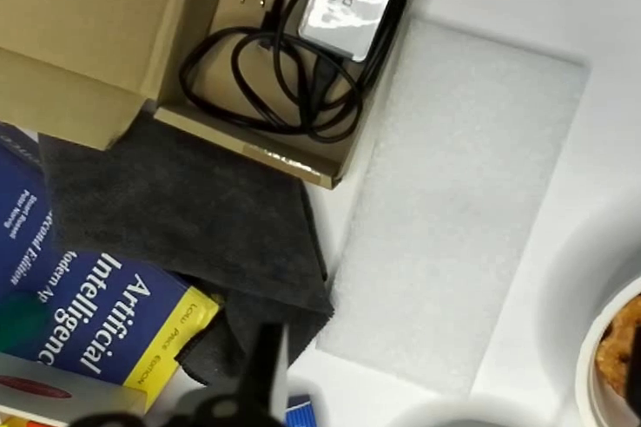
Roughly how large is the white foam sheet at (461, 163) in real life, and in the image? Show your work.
Actual size ≈ 23.1 cm
Edges: (395, 374), (499, 44)
Size in the image = √((499 - 395)² + (374 - 44)²) = 346 px
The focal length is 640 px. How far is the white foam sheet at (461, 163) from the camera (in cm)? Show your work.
Depth = focal length × actual size / size in the image = 640 × 23.1 / 346 = 42.7 cm
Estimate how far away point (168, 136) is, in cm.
40.6
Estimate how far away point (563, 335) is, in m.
0.439
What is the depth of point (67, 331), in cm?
44.9
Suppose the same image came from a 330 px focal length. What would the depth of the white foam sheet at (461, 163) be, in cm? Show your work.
Depth = focal length × actual size / size in the image = 330 × 23.1 / 346 = 22.0 cm
